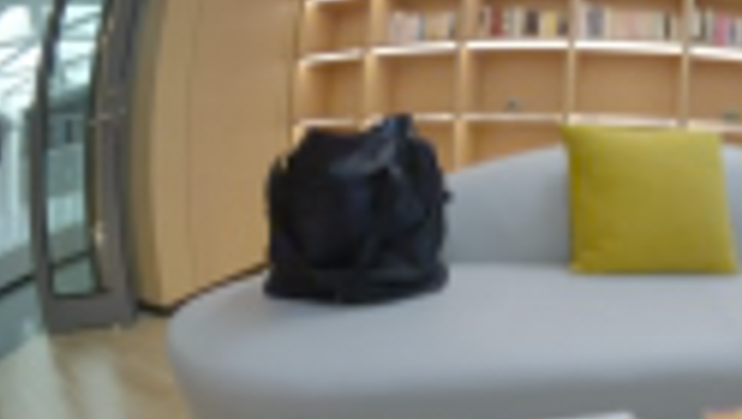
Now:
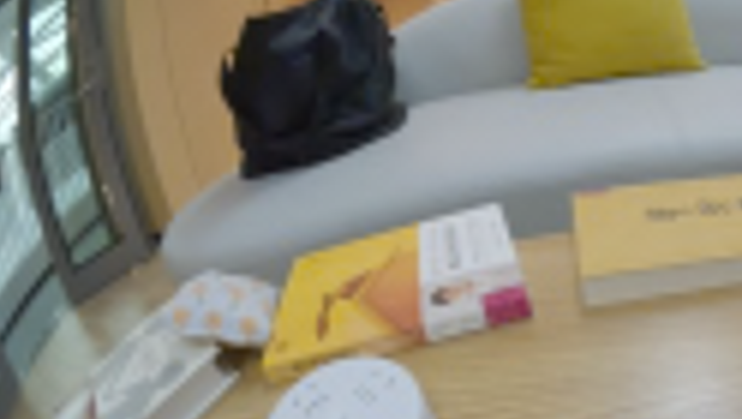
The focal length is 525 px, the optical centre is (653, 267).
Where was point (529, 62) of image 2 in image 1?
[573, 244]
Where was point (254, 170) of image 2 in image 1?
[282, 290]
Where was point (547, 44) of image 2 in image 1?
[594, 231]
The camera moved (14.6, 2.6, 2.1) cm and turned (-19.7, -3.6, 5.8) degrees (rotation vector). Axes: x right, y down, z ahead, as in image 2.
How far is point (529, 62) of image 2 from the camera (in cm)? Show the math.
Match in image 1: (573, 244)
Lens distortion: too large to triangulate
Depth by eye ≈ 112.2 cm
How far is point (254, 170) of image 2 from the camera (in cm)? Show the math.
Match in image 1: (282, 290)
Lens distortion: too large to triangulate
Depth by eye ≈ 79.3 cm
